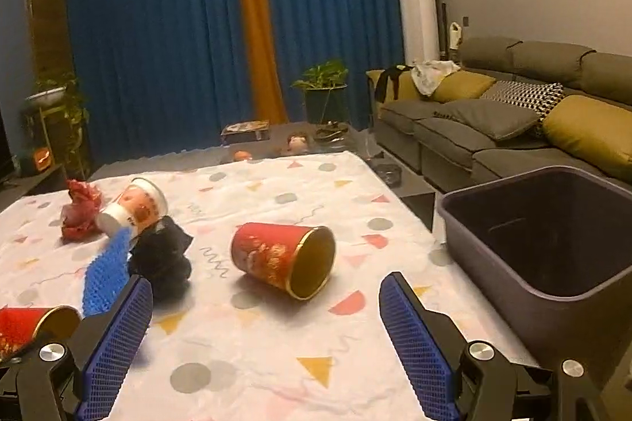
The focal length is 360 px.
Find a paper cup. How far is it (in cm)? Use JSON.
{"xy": [293, 257], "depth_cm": 28.8}
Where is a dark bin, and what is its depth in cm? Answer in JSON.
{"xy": [564, 251], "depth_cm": 34.9}
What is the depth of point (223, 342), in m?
0.272
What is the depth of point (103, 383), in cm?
7.3
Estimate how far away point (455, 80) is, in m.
2.179
